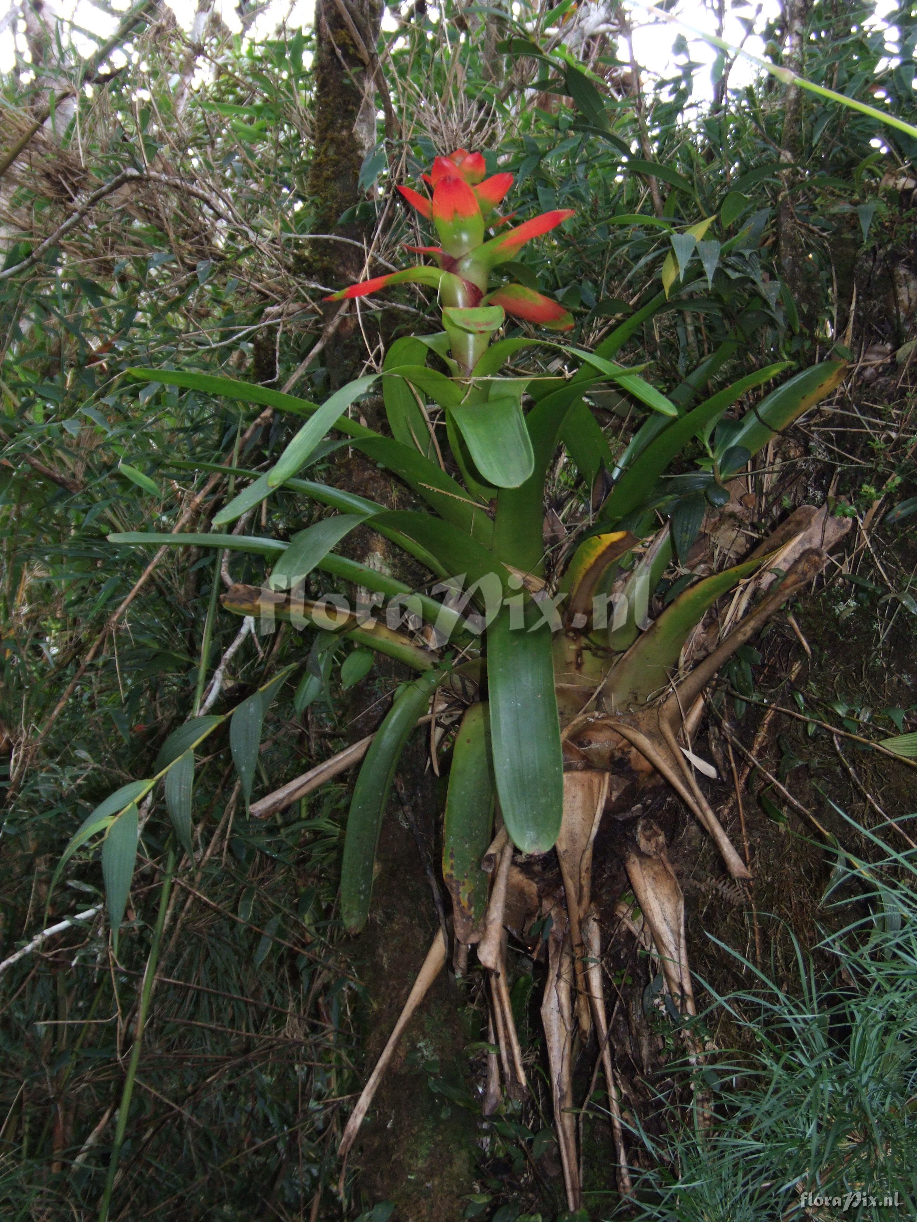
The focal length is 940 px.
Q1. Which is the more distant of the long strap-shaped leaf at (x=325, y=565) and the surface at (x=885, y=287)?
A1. The surface at (x=885, y=287).

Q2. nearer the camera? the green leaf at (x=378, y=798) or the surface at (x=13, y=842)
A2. The green leaf at (x=378, y=798).

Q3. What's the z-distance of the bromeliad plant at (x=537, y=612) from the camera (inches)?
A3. 33.5 inches.

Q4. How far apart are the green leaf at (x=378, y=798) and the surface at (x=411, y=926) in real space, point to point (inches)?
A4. 6.3 inches.

